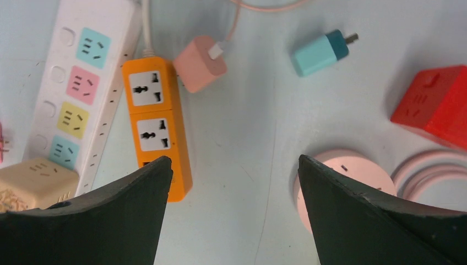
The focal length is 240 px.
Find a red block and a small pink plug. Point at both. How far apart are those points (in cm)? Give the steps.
Red block: pixel (430, 113), depth ≈ 19.8 cm
Small pink plug: pixel (200, 69), depth ≈ 22.8 cm
Difference across the image ≈ 20.4 cm
Depth difference = 22.8 − 19.8 = 3.0 cm
Straight-line distance = √(difference across the image² + depth difference²) = √(20.4² + 3.0²) = 20.6 cm
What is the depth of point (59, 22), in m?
0.247
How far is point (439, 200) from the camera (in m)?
0.260
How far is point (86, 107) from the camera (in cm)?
26.0
